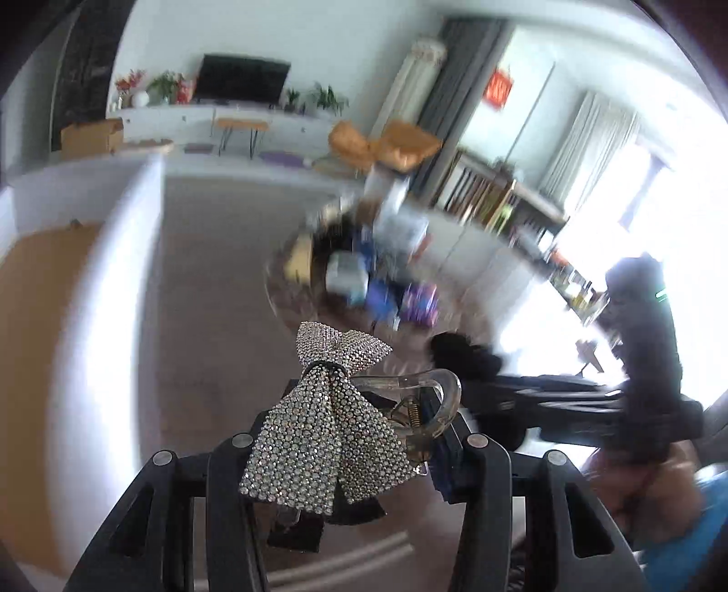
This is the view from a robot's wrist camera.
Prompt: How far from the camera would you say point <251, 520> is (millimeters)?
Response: 48 millimeters

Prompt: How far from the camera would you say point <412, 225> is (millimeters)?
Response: 479 millimeters

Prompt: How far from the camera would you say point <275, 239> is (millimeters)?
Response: 378 millimeters

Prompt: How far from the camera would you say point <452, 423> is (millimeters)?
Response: 86 millimeters

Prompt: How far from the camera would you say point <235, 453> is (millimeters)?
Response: 67 millimeters

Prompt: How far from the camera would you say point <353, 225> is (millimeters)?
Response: 405 millimeters

